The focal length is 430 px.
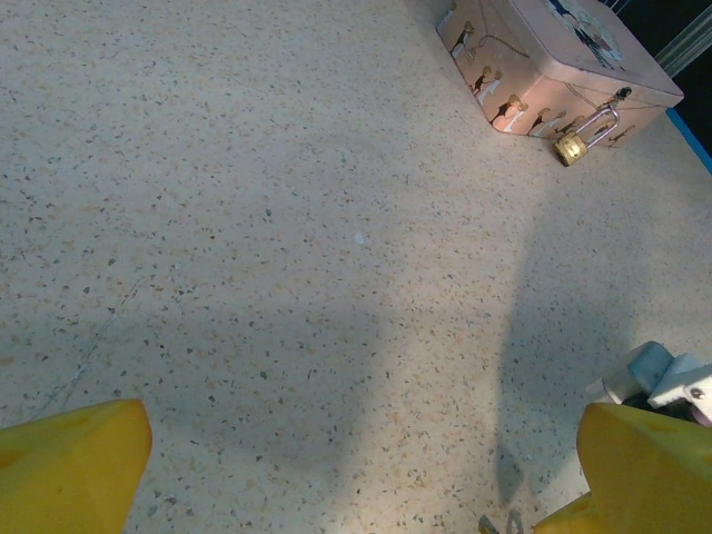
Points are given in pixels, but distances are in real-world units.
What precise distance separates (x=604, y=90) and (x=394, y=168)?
0.258m

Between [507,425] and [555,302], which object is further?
[555,302]

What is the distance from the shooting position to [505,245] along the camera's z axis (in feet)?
1.185

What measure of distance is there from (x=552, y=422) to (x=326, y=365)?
162 millimetres

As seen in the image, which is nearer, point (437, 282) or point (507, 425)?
point (507, 425)

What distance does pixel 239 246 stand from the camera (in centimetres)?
25.6

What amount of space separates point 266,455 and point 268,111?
0.784 feet

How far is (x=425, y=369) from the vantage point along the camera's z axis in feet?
0.875

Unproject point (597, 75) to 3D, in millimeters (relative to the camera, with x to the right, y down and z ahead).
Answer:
(235, -186, 416)

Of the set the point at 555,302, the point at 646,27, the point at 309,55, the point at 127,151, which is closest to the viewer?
the point at 127,151

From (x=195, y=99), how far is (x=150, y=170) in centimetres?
7.4

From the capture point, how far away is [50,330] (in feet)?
0.637

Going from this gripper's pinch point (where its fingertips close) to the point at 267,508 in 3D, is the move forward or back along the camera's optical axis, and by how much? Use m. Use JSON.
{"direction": "forward", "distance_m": 0.101}

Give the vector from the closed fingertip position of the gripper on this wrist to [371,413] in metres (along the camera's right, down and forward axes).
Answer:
(0.007, 0.046, 0.144)

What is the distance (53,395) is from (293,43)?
1.078ft

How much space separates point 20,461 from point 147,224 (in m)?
0.192

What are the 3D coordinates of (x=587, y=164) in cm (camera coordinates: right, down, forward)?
(27.2, -12.0, 50.4)

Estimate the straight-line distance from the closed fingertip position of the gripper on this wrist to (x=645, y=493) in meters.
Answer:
0.052

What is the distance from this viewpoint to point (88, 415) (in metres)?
0.081

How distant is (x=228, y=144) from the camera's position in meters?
0.292

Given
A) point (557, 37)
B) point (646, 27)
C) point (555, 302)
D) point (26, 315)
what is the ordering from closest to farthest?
point (26, 315), point (555, 302), point (557, 37), point (646, 27)

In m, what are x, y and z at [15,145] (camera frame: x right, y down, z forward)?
(-0.184, -0.065, 0.231)

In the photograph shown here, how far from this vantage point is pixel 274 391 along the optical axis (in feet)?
0.728

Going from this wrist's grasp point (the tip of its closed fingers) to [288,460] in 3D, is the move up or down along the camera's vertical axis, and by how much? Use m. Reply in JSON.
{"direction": "down", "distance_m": 0.059}

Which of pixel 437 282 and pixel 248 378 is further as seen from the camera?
pixel 437 282

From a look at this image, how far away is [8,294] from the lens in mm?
195

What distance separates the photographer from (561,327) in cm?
33.8
